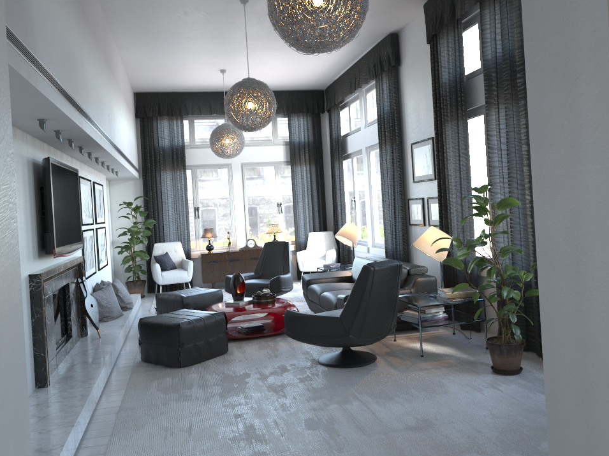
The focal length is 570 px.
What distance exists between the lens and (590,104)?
1268mm

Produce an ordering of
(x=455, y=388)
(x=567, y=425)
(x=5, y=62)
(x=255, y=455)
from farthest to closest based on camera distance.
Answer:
1. (x=455, y=388)
2. (x=255, y=455)
3. (x=567, y=425)
4. (x=5, y=62)

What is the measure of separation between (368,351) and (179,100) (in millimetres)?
6067

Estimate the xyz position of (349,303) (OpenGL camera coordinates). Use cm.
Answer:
(33, -55, -416)

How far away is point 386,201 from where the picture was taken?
7236 millimetres

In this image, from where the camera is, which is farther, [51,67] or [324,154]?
[324,154]

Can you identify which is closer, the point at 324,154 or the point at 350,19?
the point at 350,19

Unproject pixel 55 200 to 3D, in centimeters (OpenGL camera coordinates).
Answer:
(-184, 20, -417)

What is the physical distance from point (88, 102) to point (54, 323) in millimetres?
1762

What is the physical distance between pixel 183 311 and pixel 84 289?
1038mm

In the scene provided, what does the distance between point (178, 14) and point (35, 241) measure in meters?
2.92

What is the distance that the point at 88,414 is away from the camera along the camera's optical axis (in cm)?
354

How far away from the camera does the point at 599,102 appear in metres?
1.24

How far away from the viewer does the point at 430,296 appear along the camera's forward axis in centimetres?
498

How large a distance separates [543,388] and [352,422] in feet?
4.33

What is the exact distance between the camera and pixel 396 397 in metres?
3.65

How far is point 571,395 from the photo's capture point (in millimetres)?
1415

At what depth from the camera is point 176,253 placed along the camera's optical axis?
921cm

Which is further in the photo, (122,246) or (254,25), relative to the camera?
(122,246)

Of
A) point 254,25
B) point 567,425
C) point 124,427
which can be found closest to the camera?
point 567,425

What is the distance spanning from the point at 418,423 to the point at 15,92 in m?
2.72

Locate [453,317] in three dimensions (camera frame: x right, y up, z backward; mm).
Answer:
(1266, -762, -4842)

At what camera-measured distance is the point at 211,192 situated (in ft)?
31.5
